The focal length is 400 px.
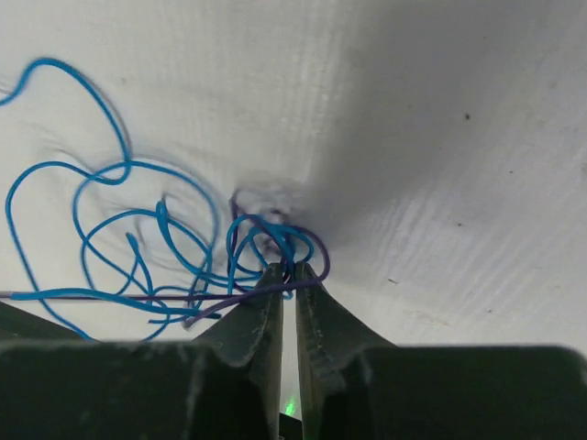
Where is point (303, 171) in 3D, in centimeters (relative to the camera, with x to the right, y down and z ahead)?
(0.3, -1.6, 12.7)

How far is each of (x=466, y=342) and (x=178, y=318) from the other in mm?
156

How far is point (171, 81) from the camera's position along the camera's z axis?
0.389ft

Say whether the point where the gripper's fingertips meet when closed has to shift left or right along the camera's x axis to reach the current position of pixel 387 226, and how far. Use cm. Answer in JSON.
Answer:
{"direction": "right", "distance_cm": 3.4}

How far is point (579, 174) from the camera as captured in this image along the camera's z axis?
0.10 meters

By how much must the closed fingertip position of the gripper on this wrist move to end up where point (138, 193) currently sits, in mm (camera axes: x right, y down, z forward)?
(-61, -30, 12)

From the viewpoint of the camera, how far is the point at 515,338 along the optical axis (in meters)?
0.15

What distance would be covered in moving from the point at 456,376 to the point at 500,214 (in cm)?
9.9

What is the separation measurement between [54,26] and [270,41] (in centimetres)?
6.9

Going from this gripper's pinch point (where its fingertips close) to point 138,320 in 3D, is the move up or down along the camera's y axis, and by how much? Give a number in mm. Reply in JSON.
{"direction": "down", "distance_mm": 45}

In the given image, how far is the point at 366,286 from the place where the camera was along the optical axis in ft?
0.52

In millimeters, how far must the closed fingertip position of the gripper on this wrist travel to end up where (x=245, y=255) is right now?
24

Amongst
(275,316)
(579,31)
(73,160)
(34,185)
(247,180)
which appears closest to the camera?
(579,31)

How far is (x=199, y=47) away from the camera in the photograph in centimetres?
10.8

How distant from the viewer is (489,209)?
0.12m

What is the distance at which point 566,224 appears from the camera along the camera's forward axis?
11.1cm

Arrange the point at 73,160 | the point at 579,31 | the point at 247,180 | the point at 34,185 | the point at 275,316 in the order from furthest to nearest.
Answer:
the point at 34,185, the point at 73,160, the point at 247,180, the point at 275,316, the point at 579,31

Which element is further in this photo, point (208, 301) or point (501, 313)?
point (208, 301)

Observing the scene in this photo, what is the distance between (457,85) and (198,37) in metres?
0.07

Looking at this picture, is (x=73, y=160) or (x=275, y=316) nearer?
(x=275, y=316)

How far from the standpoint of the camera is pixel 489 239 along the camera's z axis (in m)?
0.12

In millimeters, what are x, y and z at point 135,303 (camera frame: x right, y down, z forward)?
(-92, 48, 225)

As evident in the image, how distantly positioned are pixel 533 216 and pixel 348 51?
0.07m

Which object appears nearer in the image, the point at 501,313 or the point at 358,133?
the point at 358,133

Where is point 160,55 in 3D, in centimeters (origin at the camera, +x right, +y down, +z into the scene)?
(-3.9, -4.8, 11.4)

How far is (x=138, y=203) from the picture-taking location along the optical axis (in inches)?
6.50

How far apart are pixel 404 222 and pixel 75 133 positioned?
0.408 ft
